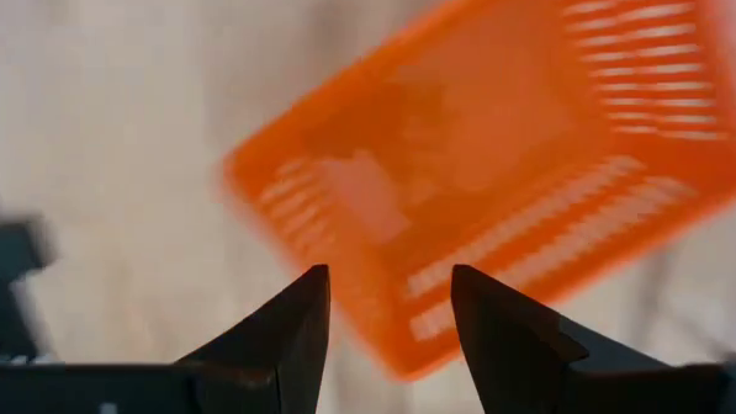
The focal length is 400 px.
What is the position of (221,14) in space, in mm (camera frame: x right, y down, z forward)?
(-56, -74, 153)

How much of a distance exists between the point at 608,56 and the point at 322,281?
0.524 feet

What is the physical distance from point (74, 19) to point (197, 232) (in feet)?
0.31

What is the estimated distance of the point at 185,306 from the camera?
0.644ft

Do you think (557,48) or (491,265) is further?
(491,265)

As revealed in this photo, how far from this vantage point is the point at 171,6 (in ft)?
0.49

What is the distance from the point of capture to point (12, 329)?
0.617ft

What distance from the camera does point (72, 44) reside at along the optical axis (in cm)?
15.0

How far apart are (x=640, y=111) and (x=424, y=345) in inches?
5.50

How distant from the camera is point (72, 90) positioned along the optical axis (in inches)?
6.15

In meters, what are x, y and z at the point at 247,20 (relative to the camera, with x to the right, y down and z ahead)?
(-0.047, -0.072, 0.155)

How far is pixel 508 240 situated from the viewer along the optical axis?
198mm

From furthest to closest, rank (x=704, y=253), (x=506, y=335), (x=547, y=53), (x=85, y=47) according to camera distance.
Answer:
(x=704, y=253)
(x=547, y=53)
(x=85, y=47)
(x=506, y=335)

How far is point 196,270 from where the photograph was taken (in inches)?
7.49

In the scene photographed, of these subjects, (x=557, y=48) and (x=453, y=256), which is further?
(x=453, y=256)

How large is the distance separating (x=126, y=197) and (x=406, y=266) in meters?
0.13

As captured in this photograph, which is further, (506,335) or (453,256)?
(453,256)

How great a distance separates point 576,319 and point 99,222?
0.818 ft

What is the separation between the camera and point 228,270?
192 millimetres

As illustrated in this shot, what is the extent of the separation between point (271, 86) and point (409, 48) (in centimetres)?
5.8

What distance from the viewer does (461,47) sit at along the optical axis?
6.58 inches

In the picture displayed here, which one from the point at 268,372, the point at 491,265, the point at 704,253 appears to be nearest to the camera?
the point at 268,372

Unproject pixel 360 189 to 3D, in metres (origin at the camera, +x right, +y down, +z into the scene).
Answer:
(-0.003, -0.008, 0.184)
